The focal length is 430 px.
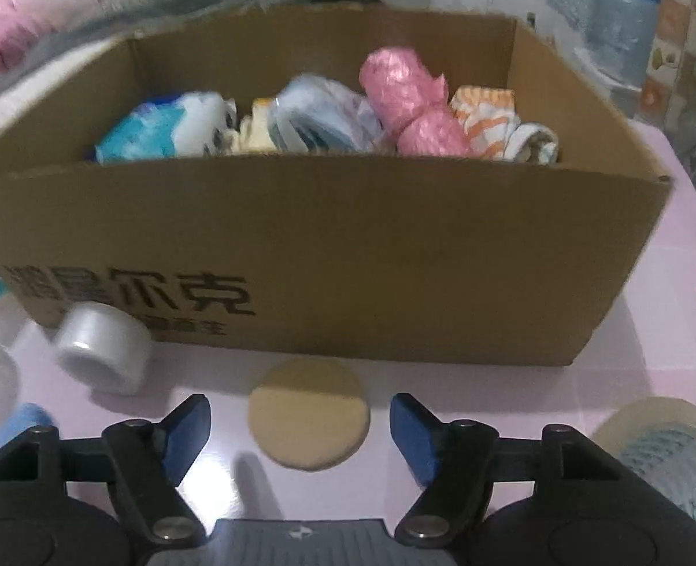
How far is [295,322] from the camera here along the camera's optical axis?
0.597 feet

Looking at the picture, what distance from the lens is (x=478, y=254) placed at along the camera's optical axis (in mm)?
143

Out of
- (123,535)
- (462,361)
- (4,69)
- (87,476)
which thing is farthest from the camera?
(4,69)

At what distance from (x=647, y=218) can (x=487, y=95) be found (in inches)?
7.27

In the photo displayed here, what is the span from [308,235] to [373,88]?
0.166 m

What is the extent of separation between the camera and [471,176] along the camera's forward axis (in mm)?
119

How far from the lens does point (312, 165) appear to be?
0.398 ft

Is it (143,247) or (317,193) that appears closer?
(317,193)

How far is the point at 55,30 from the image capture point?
60.0 centimetres

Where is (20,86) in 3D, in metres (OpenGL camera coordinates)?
(-0.385, 0.246, -0.369)

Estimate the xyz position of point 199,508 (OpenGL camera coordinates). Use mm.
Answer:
(-59, -93, -153)

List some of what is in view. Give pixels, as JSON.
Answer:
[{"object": "tape ring", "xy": [680, 488]}]

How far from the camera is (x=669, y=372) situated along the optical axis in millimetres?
189

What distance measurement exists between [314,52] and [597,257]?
243 mm

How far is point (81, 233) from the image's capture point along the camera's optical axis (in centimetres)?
14.9

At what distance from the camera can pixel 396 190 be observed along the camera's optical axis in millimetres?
126

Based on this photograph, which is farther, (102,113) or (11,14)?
(11,14)

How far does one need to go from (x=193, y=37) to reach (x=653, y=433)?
365 millimetres
